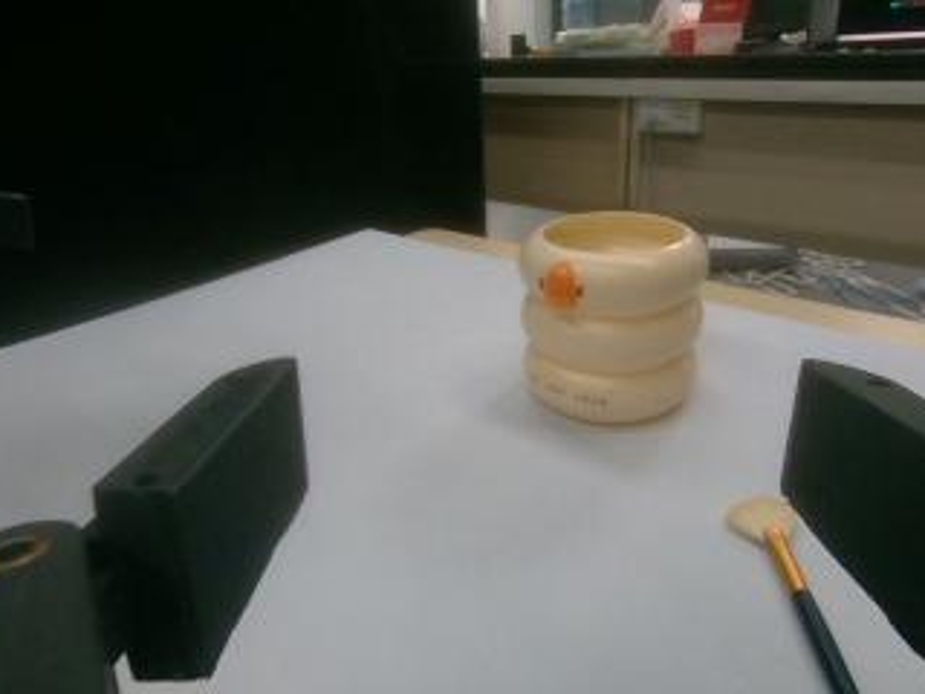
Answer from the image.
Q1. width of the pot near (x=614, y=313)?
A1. 9.7 centimetres

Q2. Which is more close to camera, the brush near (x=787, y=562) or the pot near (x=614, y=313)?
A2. the brush

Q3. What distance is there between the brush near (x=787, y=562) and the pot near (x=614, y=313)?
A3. 13.6 centimetres

